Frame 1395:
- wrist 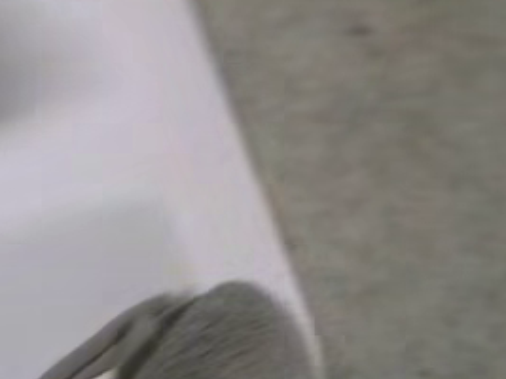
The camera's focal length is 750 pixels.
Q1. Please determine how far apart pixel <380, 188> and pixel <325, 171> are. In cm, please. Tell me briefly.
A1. Close to 4.0 centimetres.

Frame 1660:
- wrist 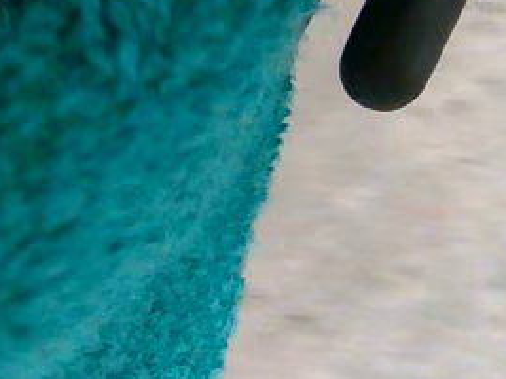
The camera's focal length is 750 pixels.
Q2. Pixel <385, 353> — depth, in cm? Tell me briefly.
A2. Roughly 53.6 centimetres.

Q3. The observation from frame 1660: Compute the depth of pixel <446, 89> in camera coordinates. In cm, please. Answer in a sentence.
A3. It's roughly 55.7 centimetres from the lens.

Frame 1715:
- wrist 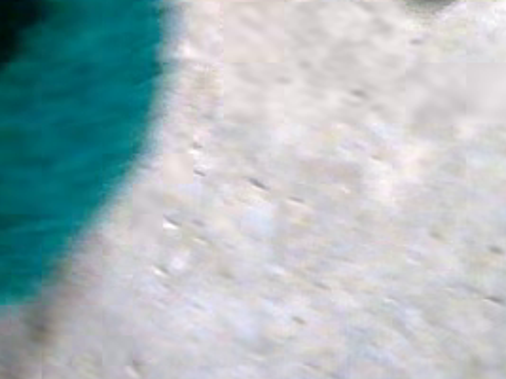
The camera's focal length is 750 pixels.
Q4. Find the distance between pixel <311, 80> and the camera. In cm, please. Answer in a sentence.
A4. The depth is 55.3 centimetres.

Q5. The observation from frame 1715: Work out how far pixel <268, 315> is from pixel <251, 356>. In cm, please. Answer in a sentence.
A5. The distance is about 3.7 centimetres.

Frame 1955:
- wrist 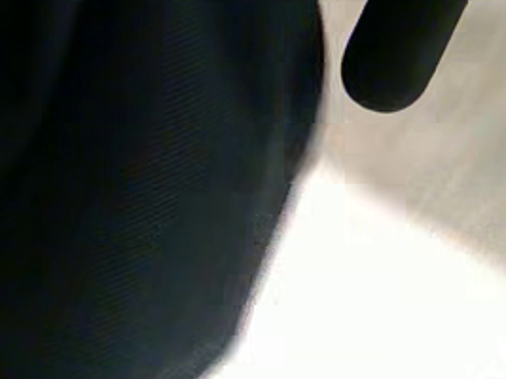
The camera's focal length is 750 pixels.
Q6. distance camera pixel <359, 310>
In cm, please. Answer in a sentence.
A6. The camera is 44.7 centimetres from pixel <359, 310>.

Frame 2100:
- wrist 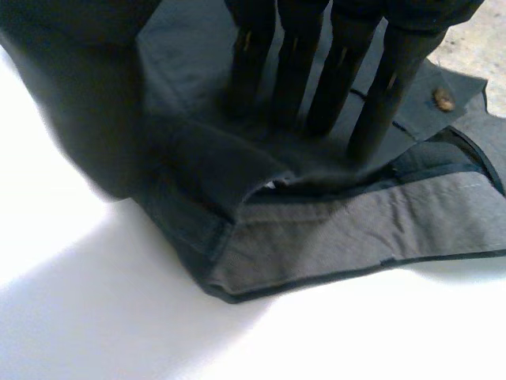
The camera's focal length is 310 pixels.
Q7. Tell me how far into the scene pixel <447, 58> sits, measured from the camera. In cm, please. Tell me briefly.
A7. Somewhere near 56.7 centimetres.

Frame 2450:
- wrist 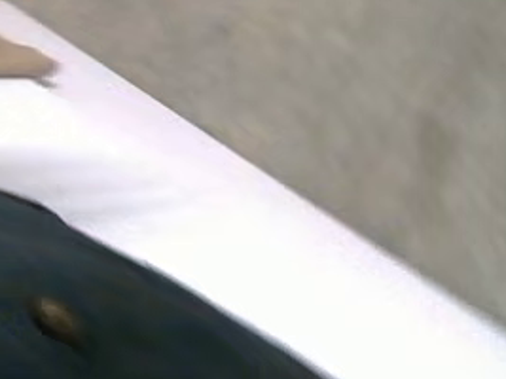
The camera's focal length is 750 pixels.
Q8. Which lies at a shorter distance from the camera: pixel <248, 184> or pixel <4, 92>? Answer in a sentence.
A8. Pixel <4, 92> is closer.

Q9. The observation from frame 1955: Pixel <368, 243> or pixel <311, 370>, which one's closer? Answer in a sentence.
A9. It's pixel <311, 370>.

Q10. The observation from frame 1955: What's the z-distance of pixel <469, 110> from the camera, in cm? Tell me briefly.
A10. Close to 62.4 centimetres.

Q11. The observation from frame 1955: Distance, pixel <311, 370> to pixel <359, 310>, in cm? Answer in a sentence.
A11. That's roughly 9.1 centimetres.

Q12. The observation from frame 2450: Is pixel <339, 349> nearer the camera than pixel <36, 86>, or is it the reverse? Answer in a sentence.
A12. Pixel <339, 349> is nearer the lens.

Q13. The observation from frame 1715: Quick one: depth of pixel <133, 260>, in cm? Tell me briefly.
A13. Roughly 57.3 centimetres.

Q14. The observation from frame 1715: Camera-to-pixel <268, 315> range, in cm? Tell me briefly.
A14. Roughly 60.0 centimetres from the viewpoint.

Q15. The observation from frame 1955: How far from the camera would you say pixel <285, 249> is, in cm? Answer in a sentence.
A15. It's about 46.5 centimetres away.

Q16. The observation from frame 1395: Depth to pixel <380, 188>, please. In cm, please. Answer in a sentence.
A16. It's 55.2 centimetres away.

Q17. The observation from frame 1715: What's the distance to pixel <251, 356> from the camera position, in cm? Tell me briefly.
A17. Approximately 60.8 centimetres.

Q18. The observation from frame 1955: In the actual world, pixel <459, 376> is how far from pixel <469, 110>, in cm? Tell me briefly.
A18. About 24.9 centimetres, straight-line.

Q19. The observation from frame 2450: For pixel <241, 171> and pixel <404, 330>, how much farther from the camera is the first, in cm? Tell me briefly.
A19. Around 16.0 centimetres, I think.

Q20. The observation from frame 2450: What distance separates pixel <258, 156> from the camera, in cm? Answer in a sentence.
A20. That's 74.1 centimetres.

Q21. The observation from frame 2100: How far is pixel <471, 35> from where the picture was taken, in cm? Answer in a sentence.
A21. The camera is 53.7 centimetres from pixel <471, 35>.

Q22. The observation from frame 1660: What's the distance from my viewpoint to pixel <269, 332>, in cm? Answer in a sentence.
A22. I'd estimate 55.2 centimetres.

